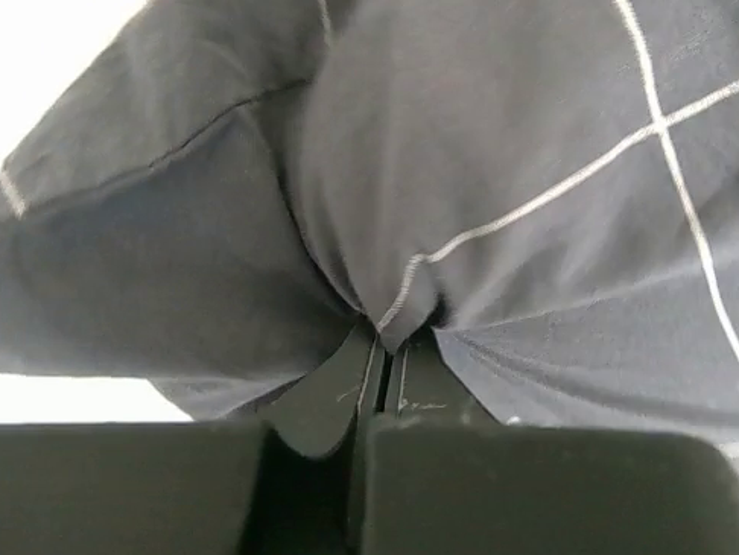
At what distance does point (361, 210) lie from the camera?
0.442 feet

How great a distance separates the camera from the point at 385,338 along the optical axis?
0.12 meters

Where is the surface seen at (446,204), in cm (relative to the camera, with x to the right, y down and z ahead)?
(1.7, -1.6, 13.0)

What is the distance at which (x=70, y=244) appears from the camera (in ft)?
0.48

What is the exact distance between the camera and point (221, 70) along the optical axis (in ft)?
0.45

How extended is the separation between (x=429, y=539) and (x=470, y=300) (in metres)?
0.10

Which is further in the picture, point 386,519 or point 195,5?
point 195,5

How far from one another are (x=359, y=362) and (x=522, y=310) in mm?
50

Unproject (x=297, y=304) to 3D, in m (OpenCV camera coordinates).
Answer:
(-0.017, 0.006, 0.146)

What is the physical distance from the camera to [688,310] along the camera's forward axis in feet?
0.45

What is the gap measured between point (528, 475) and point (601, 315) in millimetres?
118

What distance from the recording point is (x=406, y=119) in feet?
0.42

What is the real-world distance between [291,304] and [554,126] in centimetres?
7.3

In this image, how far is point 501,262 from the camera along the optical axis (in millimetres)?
131

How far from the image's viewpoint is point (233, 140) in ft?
0.46

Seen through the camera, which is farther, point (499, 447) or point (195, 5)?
point (195, 5)

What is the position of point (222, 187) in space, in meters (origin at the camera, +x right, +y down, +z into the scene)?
(-0.034, -0.021, 0.143)

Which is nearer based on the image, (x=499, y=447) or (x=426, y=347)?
(x=499, y=447)

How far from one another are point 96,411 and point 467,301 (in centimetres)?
15.4

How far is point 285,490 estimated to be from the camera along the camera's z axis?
0.148 ft

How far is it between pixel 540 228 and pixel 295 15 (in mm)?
73
